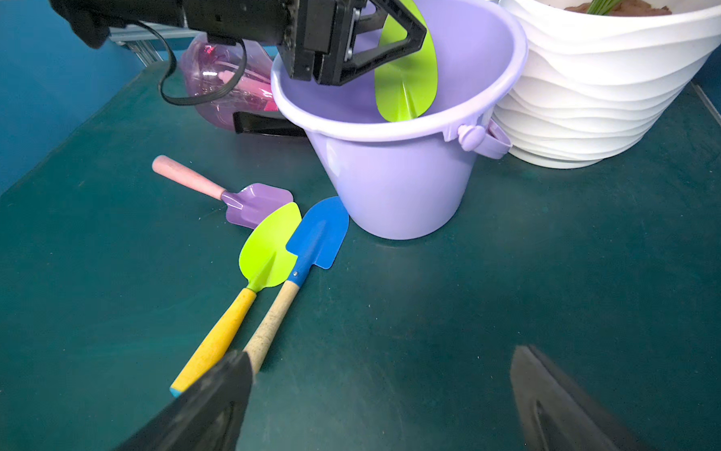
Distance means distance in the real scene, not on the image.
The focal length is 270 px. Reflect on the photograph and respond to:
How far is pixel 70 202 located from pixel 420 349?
610mm

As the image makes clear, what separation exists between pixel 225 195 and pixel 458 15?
35.7 centimetres

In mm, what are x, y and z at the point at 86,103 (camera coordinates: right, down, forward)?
(-610, -252, 615)

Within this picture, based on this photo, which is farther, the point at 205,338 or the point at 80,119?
the point at 80,119

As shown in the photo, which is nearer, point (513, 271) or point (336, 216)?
point (513, 271)

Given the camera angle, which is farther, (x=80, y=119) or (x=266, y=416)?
(x=80, y=119)

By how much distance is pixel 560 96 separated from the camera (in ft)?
0.868

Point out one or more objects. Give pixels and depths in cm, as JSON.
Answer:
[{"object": "purple shovel", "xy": [256, 202], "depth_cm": 39.5}]

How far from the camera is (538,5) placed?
232 mm

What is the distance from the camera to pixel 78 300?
1.194ft

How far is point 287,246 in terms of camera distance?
1.141 feet

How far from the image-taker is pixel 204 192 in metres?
0.395

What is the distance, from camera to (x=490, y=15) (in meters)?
0.238

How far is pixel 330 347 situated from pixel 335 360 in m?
0.013

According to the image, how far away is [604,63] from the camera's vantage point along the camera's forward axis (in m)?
0.229

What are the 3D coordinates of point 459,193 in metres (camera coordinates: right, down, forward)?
(0.110, -0.033, 0.295)

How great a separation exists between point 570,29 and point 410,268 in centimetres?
25.4

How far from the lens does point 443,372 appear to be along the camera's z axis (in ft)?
0.828
